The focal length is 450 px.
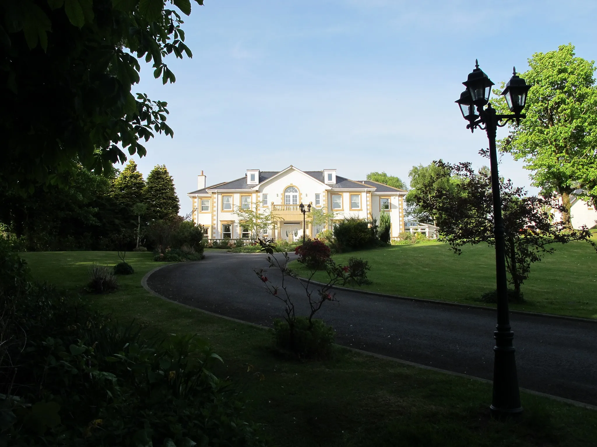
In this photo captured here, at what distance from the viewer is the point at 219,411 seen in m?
3.25

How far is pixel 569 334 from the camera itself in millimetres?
9719

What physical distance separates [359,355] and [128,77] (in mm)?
5719

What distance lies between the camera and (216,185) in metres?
54.5

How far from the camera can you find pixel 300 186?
171ft

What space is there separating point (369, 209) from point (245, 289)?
38274 mm

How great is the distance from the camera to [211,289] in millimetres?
15055

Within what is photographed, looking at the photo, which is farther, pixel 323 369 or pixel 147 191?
pixel 147 191

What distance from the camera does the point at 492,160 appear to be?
5.78 meters

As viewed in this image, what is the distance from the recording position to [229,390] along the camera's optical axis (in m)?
4.07

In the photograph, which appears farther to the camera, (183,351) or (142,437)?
(183,351)

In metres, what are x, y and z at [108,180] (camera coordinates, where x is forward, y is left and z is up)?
(29.45, 12.45, 2.84)

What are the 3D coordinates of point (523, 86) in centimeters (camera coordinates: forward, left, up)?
(604, -303, 185)

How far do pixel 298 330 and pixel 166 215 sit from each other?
43.8 m

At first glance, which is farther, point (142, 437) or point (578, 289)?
point (578, 289)

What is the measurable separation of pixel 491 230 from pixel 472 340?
4352 millimetres

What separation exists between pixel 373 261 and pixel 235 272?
784cm

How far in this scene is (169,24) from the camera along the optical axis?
19.5 feet

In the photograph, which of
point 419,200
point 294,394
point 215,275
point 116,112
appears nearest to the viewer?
point 116,112

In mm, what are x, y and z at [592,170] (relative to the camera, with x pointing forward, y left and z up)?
(30812, -20166, 3669)

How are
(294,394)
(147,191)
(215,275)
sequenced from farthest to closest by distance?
(147,191) → (215,275) → (294,394)

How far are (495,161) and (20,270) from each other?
7620mm

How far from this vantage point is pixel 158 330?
727 centimetres
